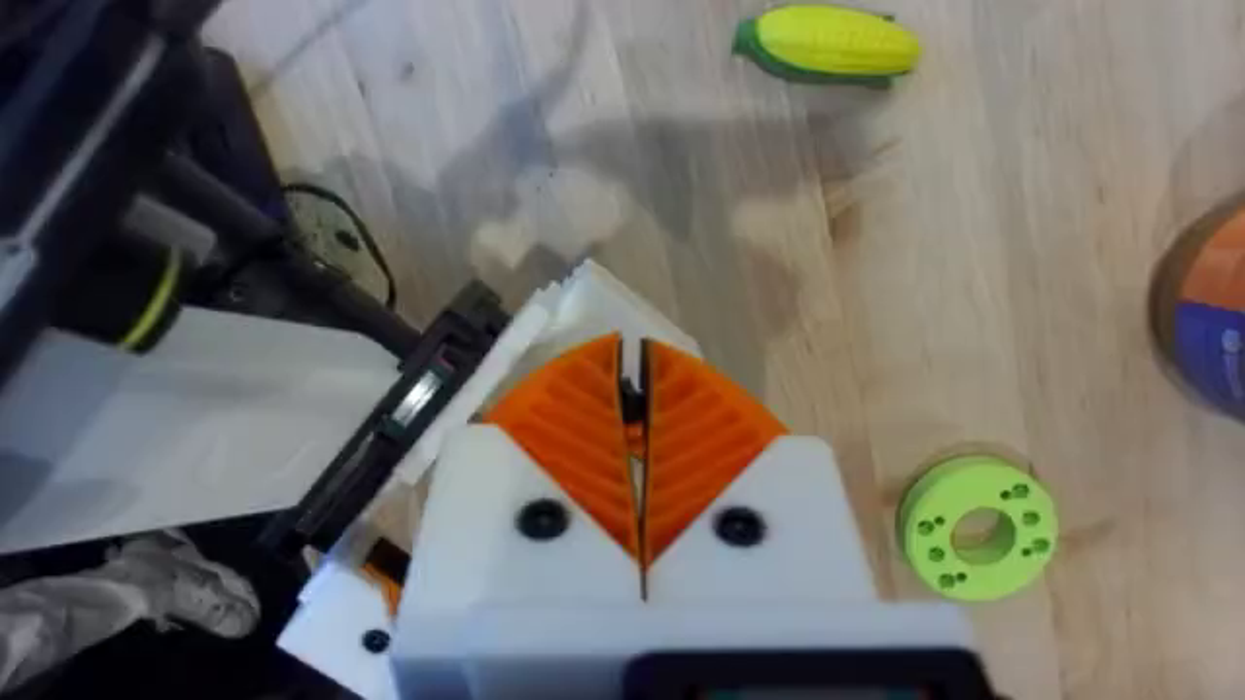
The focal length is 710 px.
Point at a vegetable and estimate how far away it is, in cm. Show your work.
Location: (827, 45)
Endpoints: (734, 39), (920, 50)
Apparent size = √((920 − 734)² + (50 − 39)²) = 186 px
True size ≈ 9.1 cm
Depth = focal length × true size / apparent size = 710 × 9.1 / 186 = 34.7 cm
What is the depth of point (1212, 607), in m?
0.446
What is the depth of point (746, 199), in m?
0.389
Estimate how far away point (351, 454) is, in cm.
21.4
